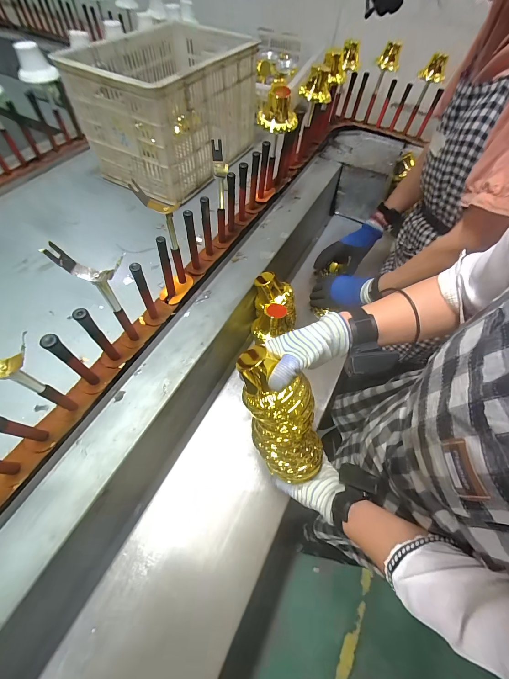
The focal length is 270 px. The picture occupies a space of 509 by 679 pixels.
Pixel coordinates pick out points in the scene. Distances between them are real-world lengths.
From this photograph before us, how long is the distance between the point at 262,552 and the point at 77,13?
224.0cm

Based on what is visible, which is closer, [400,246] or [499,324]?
[499,324]

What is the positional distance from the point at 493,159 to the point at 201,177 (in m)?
0.685

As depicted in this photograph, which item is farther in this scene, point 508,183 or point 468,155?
point 468,155

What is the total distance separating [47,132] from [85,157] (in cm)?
13.1

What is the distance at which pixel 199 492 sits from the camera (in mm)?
610

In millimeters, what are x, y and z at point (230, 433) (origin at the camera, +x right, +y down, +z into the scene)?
(-60, 236, 679)

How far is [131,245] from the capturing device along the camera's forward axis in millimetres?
678

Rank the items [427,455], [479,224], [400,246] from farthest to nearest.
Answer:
1. [400,246]
2. [479,224]
3. [427,455]

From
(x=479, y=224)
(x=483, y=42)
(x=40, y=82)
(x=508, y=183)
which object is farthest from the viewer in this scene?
(x=40, y=82)

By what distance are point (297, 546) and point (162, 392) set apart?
89.1 centimetres

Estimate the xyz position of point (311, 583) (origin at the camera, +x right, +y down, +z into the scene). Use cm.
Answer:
(21.4, 90.9, 100.9)

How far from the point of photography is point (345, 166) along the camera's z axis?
92.6 cm

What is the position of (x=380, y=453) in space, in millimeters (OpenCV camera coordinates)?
(204, 185, 438)

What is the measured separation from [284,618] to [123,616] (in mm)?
774

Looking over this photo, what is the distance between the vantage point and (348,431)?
2.462ft

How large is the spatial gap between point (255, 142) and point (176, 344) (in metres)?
0.805

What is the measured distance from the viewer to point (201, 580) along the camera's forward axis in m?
0.519

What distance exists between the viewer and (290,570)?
1.009 m

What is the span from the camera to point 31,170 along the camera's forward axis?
2.550 feet

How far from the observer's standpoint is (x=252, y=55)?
716 millimetres

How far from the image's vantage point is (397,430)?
0.413 m

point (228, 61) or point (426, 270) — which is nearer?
point (426, 270)
